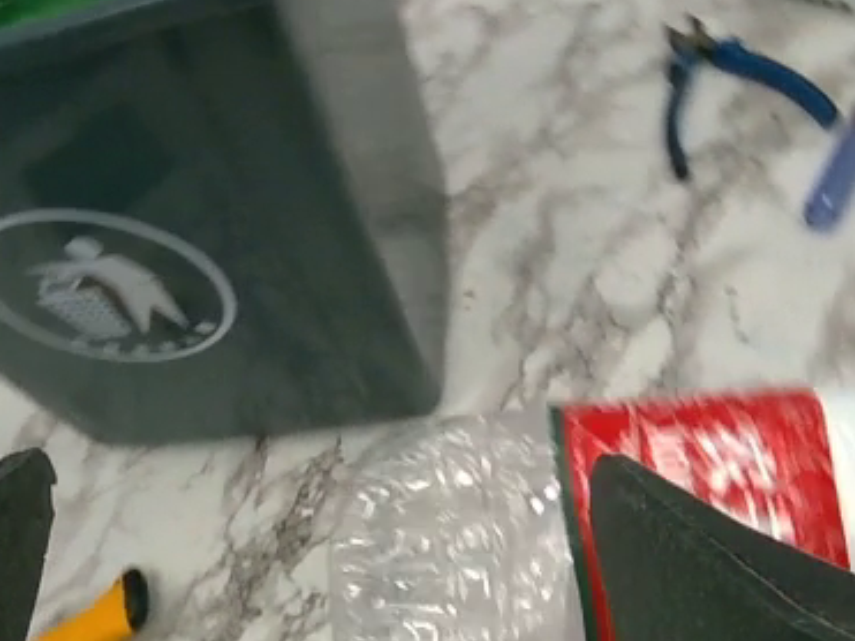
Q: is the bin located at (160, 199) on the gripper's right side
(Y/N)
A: N
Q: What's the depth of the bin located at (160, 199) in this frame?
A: The camera depth at the bin located at (160, 199) is 0.388 metres.
